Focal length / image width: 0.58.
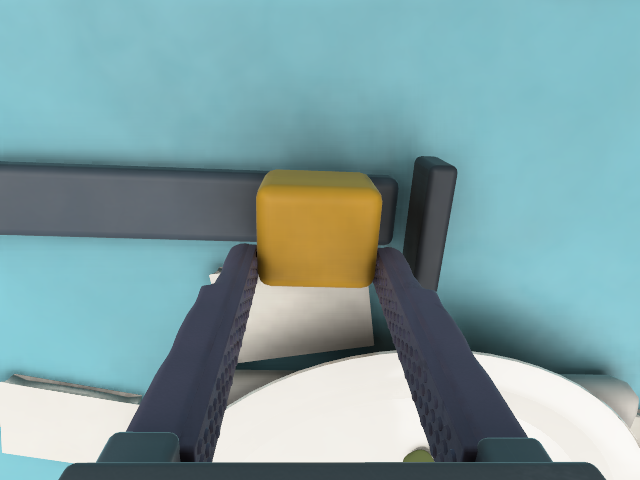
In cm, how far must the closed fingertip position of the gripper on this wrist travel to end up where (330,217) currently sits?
2.9

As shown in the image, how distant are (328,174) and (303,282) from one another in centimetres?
4.9

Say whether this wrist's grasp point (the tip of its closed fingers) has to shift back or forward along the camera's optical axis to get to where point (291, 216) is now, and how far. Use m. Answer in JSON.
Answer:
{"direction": "back", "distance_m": 0.021}

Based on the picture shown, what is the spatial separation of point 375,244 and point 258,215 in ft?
0.157

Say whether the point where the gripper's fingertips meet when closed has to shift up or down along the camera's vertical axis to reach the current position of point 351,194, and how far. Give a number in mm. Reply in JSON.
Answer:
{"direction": "up", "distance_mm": 27}

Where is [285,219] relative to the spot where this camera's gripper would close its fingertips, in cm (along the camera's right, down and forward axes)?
(-1.2, -1.8, -2.1)

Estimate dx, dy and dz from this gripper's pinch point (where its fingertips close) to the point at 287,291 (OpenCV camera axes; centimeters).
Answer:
(-1.6, 1.8, 4.1)

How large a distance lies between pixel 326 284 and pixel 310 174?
48 mm

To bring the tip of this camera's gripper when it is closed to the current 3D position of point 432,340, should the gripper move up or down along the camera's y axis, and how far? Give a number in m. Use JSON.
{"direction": "down", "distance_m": 0.017}

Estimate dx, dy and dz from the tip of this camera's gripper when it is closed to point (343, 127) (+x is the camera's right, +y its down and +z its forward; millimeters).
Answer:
(13, -65, 18)

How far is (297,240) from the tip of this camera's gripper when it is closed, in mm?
22

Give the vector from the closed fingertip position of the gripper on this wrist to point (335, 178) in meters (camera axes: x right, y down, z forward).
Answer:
(0.008, -0.036, -0.007)

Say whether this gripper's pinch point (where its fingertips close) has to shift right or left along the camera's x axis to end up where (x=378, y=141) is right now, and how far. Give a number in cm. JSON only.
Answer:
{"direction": "right", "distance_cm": 3.1}

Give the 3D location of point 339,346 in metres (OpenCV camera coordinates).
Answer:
(0.011, 0.062, 0.224)

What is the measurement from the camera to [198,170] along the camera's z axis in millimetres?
184

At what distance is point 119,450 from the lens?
0.066 m

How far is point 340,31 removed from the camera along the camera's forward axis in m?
0.171

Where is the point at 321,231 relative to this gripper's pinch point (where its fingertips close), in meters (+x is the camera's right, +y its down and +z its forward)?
(0.002, -0.013, -0.019)

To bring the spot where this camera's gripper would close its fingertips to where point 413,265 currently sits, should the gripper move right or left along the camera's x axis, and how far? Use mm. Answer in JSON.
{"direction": "right", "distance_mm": 44}

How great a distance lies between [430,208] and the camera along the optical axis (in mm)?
160
